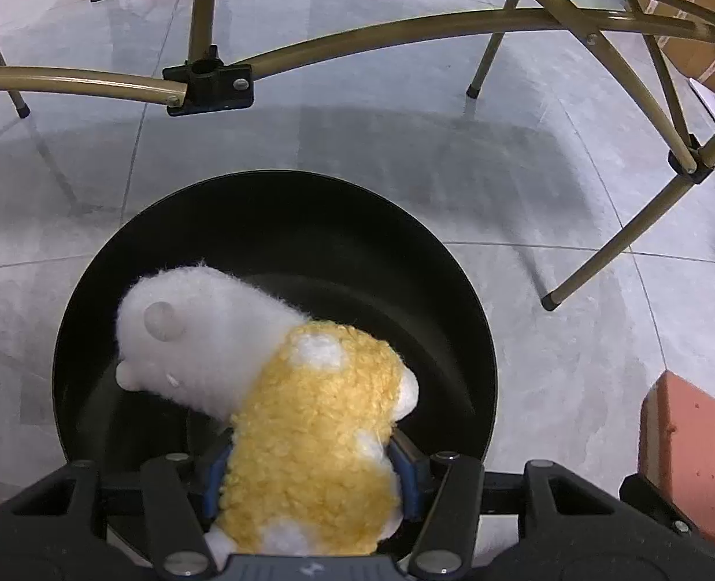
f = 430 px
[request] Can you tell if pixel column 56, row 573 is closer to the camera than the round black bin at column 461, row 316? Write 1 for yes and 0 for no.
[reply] 1
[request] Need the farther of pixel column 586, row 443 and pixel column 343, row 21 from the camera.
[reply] pixel column 343, row 21
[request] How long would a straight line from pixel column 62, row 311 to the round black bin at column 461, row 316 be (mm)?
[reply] 466mm
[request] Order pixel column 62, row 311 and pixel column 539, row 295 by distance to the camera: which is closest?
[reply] pixel column 62, row 311
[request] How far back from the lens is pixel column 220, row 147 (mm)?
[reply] 584mm
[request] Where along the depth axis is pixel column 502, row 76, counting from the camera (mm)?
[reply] 802mm
